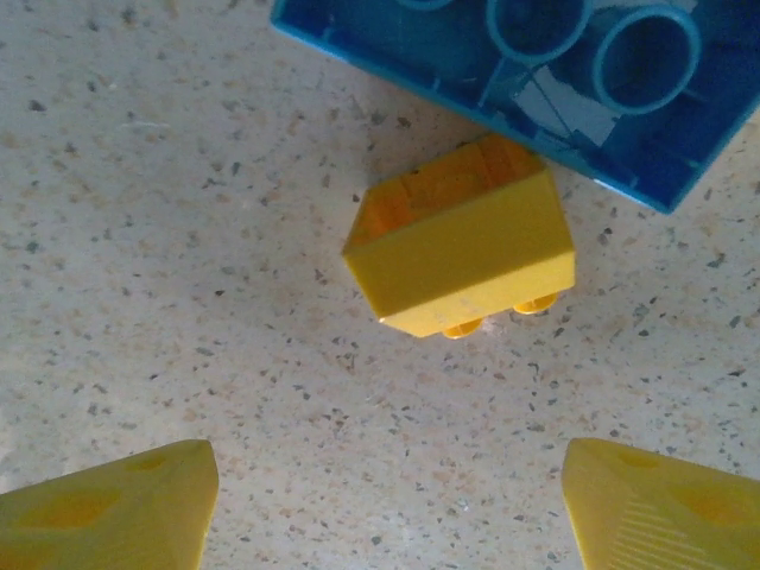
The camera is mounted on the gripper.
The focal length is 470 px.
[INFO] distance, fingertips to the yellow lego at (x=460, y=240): 0.05 m.
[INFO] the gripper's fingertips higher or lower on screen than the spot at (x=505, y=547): Higher.
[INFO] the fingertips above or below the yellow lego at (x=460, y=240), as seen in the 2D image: Below.
